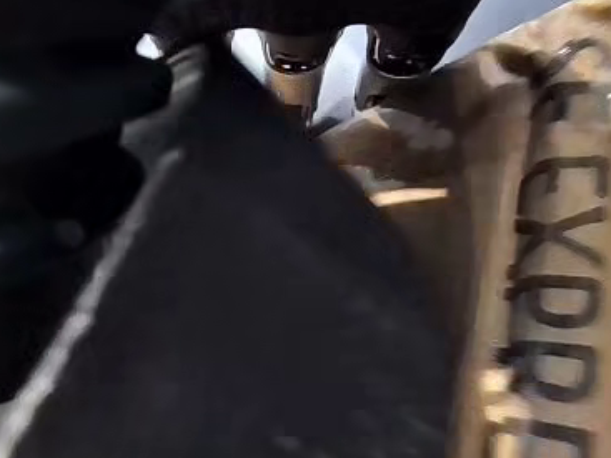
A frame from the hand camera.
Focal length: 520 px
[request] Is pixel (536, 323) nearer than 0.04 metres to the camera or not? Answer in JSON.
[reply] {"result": false}
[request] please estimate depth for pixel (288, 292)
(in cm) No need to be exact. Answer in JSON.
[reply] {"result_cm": 8}
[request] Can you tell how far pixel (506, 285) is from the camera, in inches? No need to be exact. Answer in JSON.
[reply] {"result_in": 4}
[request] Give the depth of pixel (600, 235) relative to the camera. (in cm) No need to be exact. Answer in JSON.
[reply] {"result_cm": 10}
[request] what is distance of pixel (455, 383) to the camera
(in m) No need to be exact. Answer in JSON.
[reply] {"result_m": 0.08}
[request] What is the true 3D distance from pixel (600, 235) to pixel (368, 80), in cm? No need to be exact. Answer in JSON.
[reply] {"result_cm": 6}
